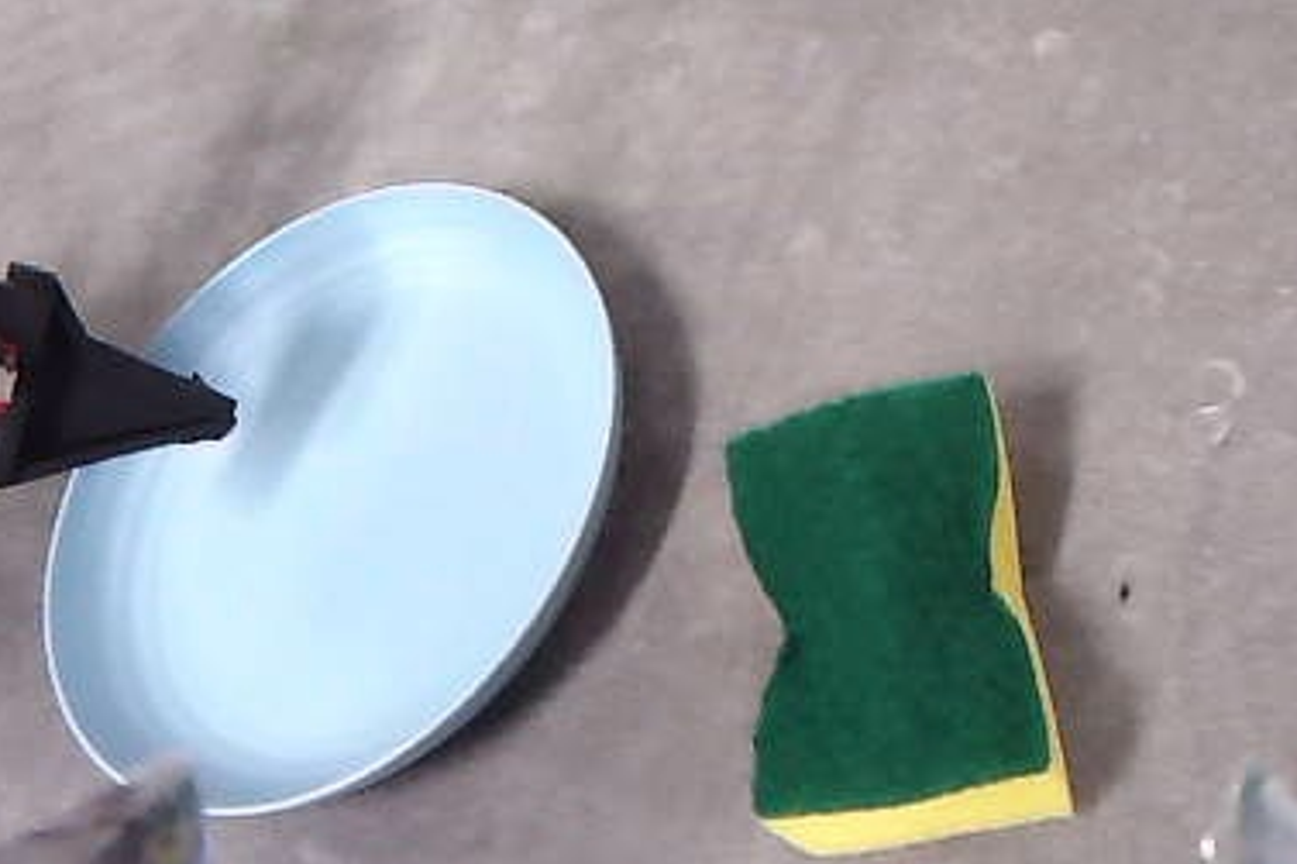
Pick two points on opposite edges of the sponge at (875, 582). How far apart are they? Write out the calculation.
True size ~ 10.5 cm
Endpoints: (844, 396), (920, 841)
Apparent size = sqrt((920 - 844)**2 + (841 - 396)**2) = 451 px
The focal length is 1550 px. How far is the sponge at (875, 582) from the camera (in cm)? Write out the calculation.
Depth = focal length * true size / apparent size = 1550 * 10.5 / 451 = 36.1 cm
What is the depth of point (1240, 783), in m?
0.328
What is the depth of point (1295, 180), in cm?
38.3
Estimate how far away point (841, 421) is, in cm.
36.8
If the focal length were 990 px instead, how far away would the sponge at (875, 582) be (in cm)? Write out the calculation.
Depth = focal length * true size / apparent size = 990 * 10.5 / 451 = 23.0 cm
